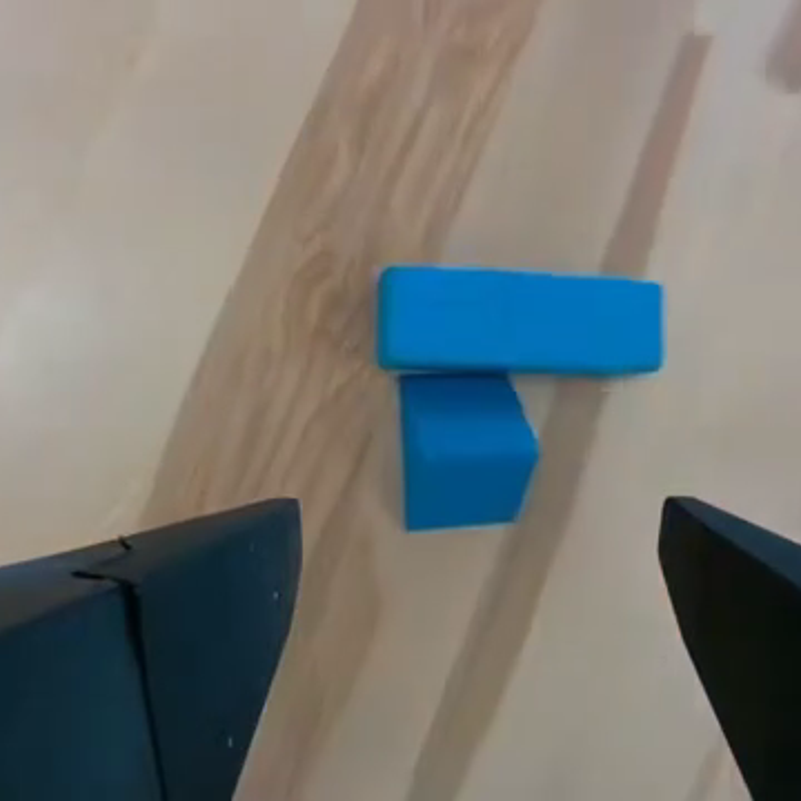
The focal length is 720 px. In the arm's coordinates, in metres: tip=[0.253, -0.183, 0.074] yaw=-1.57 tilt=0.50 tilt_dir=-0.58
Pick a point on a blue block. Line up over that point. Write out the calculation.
Blue block: pixel (506, 321)
Spot straight below the gripper: (364, 500)
Error right in the picture ≈ 0.033 m
Error up in the picture ≈ 0.046 m
Picture right, in the arm's axes = (cos(yaw), sin(yaw)) = (cos(-1.57), sin(-1.57)) = (0.001, -1.000)
Picture up, in the arm's axes = (-sin(yaw), cos(yaw)) = (1.000, 0.001)
Move = error right · picture right + error up · picture up = 0.033 · (0.001, -1.000) + 0.046 · (1.000, 0.001) = (0.046, -0.033) m
Goal = tip + move = (0.253, -0.183) + (0.046, -0.033) = (0.299, -0.216) m
Length of the move = √(0.046² + (-0.033)²) = 0.057 m
Lined up to begin with (within 0.02 m)? 0.057 ≥ 0.02, so no
